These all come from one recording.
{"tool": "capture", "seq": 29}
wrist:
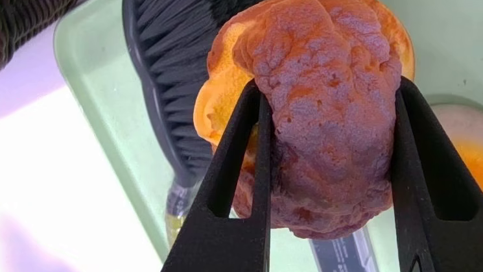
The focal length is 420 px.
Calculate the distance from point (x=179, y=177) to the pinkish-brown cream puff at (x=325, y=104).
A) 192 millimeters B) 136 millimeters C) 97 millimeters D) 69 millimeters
A) 192 millimeters
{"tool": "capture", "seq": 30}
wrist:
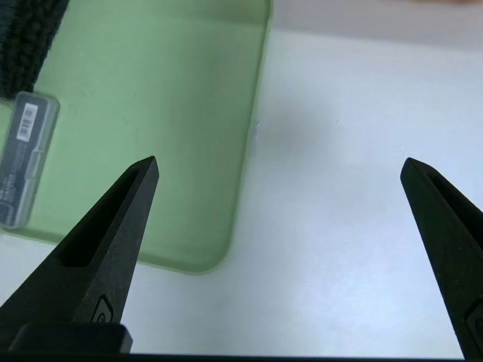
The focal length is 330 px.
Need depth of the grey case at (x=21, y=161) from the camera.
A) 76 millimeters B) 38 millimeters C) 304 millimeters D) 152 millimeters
C) 304 millimeters
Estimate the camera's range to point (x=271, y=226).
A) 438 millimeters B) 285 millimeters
B) 285 millimeters
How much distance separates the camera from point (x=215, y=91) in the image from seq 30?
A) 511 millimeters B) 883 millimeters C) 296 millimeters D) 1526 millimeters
C) 296 millimeters
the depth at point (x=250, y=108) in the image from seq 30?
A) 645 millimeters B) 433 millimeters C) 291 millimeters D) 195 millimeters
C) 291 millimeters
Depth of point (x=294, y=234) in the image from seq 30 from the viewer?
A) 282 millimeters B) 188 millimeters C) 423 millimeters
A) 282 millimeters
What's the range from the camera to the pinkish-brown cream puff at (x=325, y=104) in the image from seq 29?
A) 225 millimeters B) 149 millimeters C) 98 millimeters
C) 98 millimeters
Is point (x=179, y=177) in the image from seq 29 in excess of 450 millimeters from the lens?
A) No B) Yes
A) No
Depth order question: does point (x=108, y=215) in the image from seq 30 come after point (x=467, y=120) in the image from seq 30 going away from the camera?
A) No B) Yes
A) No
